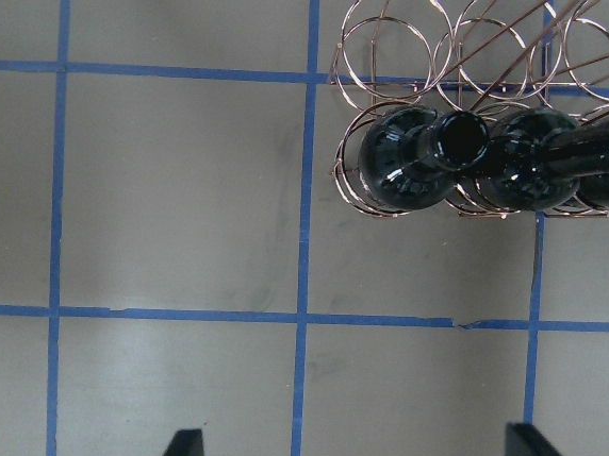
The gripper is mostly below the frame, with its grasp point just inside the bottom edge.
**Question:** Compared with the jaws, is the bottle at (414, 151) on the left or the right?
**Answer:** Right

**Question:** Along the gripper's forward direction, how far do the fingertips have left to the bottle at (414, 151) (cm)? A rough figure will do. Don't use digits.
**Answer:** Fifteen centimetres

